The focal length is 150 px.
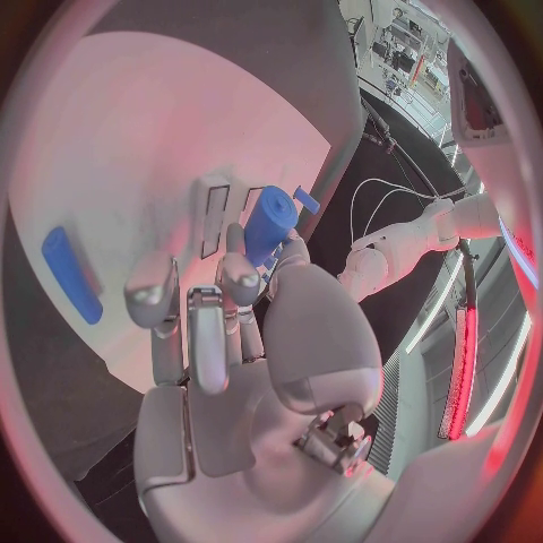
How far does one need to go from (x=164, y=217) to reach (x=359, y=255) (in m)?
0.381

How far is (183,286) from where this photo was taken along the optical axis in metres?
0.146

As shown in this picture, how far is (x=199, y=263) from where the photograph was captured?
0.147 meters

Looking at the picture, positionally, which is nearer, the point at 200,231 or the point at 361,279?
the point at 200,231

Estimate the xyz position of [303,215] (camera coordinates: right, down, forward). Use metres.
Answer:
(0.101, -0.119, 0.390)

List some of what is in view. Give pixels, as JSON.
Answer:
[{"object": "blue cylinder", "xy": [270, 222]}]

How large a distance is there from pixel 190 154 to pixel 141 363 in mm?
199

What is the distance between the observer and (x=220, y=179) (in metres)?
0.102

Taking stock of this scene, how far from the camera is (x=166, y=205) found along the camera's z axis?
8.3 centimetres

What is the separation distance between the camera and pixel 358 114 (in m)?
0.277

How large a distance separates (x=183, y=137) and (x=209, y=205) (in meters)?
0.042

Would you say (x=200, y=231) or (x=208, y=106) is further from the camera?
(x=200, y=231)

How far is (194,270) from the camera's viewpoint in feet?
0.479

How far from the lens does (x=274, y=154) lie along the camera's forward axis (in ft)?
0.464

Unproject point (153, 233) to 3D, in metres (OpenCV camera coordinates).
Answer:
(-0.075, -0.020, 0.085)

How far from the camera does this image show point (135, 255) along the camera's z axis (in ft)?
0.261

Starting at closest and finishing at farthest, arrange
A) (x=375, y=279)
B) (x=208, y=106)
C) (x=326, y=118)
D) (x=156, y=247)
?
(x=208, y=106), (x=156, y=247), (x=326, y=118), (x=375, y=279)

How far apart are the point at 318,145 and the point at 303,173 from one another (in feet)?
0.156
